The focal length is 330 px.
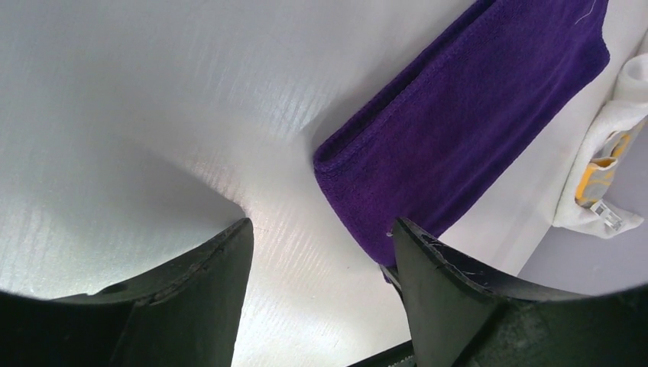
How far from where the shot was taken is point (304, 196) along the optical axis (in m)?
0.166

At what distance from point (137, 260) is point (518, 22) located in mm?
249

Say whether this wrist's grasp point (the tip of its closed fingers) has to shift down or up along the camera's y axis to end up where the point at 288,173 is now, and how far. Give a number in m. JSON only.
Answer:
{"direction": "up", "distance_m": 0.023}

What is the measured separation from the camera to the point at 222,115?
119mm

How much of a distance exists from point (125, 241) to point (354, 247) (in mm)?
140

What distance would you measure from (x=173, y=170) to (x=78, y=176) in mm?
28

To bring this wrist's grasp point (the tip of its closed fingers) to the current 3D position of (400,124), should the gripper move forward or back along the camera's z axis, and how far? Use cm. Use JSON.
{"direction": "forward", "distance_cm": 3.1}

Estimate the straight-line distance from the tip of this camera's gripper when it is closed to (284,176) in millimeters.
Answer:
28

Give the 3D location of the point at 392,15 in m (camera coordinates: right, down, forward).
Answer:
(0.030, -0.076, 0.147)

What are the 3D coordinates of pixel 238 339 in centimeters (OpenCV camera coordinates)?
(-5.0, 8.9, 18.8)

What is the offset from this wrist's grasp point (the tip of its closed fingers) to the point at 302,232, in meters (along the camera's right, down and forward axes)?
(-0.011, 0.008, 0.030)

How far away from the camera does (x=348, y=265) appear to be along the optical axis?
0.229 m

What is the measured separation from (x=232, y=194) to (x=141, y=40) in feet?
0.215

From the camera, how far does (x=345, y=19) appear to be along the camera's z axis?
0.436 ft

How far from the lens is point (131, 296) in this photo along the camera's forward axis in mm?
64

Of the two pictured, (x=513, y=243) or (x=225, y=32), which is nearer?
(x=225, y=32)

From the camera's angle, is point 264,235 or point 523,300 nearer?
point 523,300

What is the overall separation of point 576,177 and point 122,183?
65.8 cm

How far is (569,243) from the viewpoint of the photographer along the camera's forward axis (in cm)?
70.7

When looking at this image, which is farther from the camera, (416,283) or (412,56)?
(412,56)

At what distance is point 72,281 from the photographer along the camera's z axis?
112mm

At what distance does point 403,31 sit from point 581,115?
409 mm

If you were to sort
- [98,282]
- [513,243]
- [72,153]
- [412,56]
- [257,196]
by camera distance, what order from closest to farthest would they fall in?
[72,153] < [98,282] < [257,196] < [412,56] < [513,243]

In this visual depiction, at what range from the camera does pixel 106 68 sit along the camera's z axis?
0.091 metres

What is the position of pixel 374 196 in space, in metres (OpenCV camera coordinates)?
(0.028, 0.007, 0.193)

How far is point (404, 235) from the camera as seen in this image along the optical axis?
0.419 feet

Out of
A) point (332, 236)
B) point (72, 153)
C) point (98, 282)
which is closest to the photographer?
point (72, 153)
